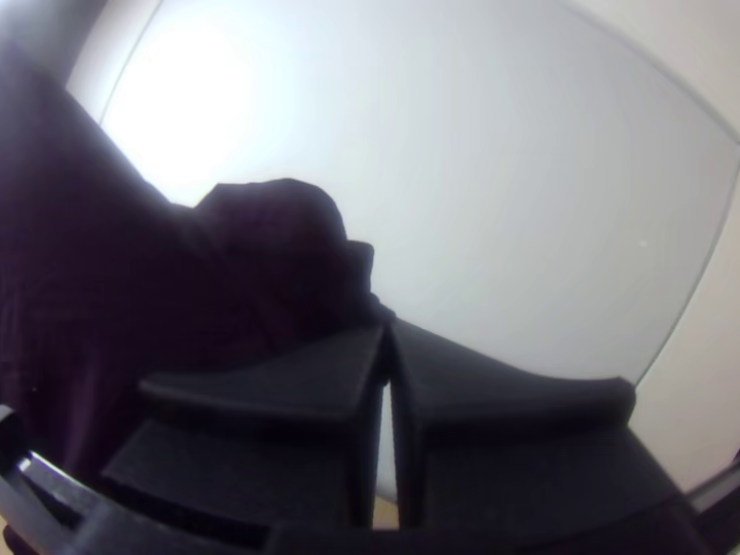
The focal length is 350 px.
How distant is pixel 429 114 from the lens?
0.667 meters

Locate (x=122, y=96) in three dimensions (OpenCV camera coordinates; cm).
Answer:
(-87.8, -59.0, 88.0)

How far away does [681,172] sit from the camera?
541 millimetres

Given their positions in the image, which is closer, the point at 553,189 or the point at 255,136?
the point at 553,189

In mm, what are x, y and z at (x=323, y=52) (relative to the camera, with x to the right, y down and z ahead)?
(-117, -516, 696)

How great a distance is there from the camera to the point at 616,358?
655mm

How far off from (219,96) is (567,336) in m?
1.029

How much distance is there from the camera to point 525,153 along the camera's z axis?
63.3 centimetres

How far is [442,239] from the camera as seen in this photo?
2.305 ft

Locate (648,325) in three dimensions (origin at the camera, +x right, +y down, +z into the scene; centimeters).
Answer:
(63.3, 13.3, 62.4)

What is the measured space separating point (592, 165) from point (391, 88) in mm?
464

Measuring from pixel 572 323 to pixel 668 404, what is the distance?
1.384ft

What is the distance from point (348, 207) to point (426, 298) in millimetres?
251

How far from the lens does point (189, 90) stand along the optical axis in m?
0.800

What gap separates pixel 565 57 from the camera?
1.863 feet

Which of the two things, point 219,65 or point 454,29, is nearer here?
point 454,29

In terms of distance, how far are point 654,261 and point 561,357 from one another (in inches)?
12.01

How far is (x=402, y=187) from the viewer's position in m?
0.705

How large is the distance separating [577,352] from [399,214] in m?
0.500

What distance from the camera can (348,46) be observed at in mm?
679

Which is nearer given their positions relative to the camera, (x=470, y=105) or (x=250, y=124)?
(x=470, y=105)
